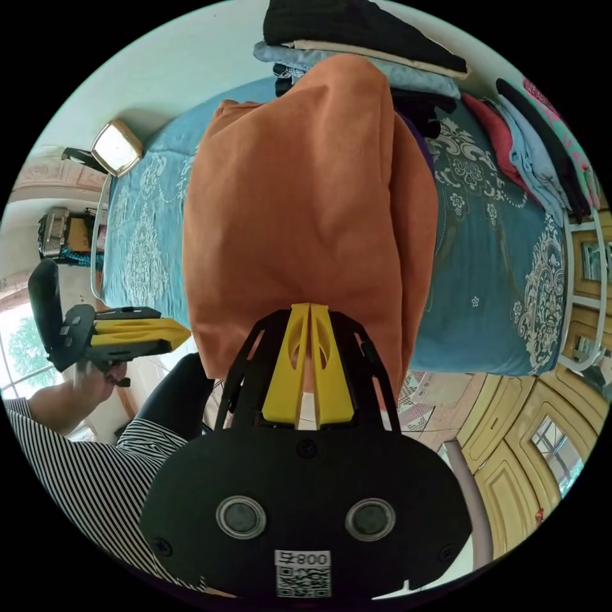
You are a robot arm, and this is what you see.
In camera coordinates, the point at (436, 275) has a depth of 0.45 m.
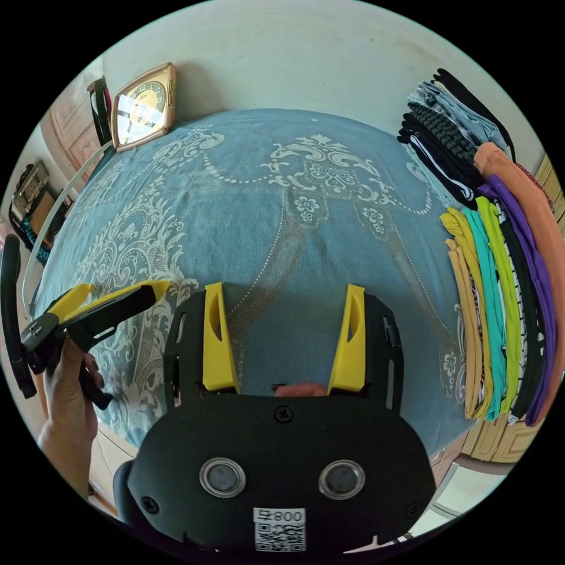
In camera coordinates, the point at (309, 263) has a depth of 0.29 m.
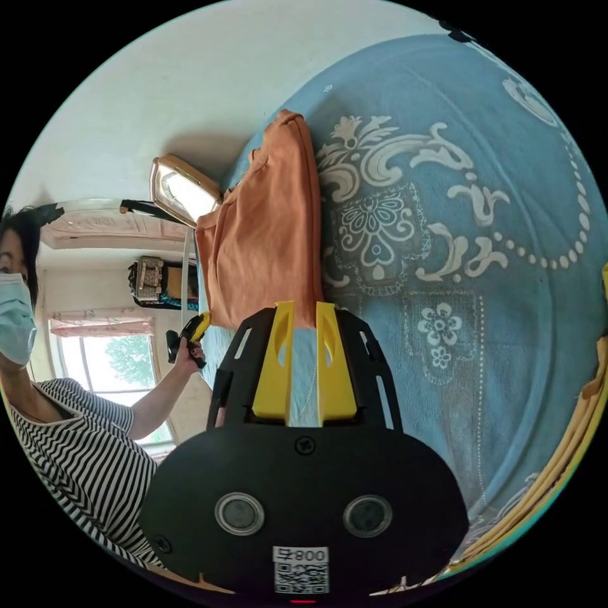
In camera coordinates, the point at (175, 258) has a depth of 2.53 m.
